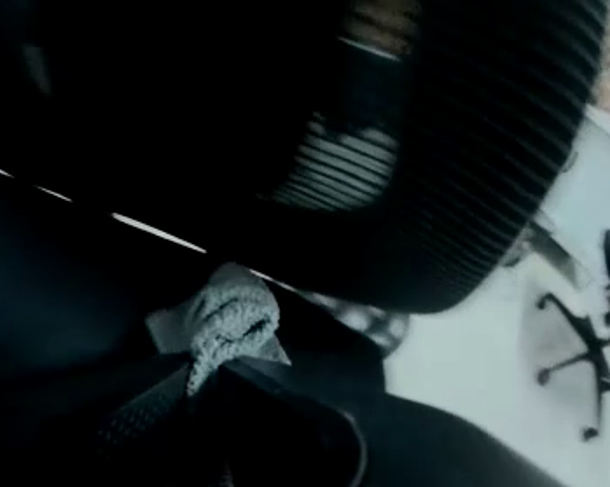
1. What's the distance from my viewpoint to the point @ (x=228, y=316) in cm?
10.9 centimetres
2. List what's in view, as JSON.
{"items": ["large black ribbed object", "crumpled pale textured item", "dark surfaces", "bright floor", "wheeled chair base"]}
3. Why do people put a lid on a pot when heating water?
It keeps heat in, so the water boils sooner.
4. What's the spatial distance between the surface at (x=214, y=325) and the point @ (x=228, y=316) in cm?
0.7 centimetres
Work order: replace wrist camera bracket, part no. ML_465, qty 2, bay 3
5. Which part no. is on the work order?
Part no. ML_465
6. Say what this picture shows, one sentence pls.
A dark, tilted close-up of a large black ribbed object with a crumpled pale, fabric-like item below it, and a bright floor with the wheeled base of a chair at the right.
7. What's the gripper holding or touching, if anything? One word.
Fabric
